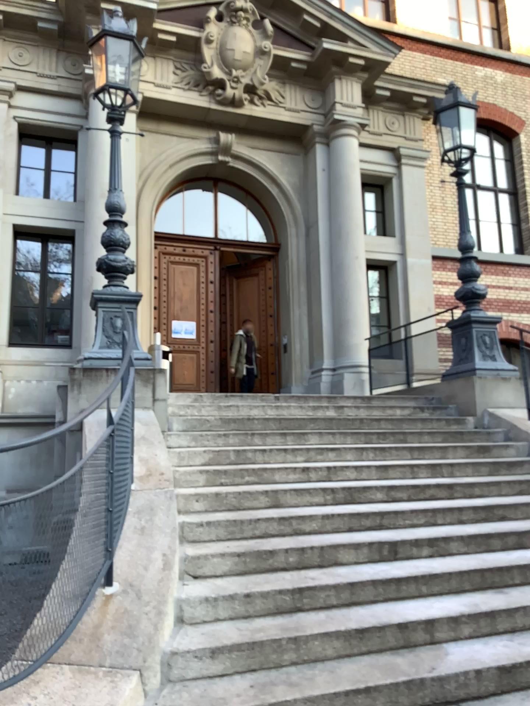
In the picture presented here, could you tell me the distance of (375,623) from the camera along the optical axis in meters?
2.98

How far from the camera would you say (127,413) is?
3.37 m

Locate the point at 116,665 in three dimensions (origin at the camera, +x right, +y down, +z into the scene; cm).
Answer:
(-60, 129, 236)

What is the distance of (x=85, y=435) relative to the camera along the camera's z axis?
2637 millimetres

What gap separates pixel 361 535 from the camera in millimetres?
3809

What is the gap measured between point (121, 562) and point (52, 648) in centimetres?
64

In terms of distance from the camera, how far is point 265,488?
4266 mm

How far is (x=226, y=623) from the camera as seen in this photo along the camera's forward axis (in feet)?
9.43

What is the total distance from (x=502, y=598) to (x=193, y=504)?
76.5 inches

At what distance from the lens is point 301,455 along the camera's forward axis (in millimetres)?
4930

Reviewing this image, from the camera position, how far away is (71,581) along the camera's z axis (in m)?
2.46

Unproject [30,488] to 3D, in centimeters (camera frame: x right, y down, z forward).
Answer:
(-92, 56, 231)

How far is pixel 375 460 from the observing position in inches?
195

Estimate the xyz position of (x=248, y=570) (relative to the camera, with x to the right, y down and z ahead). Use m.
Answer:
(-0.09, 1.29, 3.33)

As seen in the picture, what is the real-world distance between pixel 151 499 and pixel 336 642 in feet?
4.80

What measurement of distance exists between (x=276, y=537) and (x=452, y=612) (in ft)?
3.60
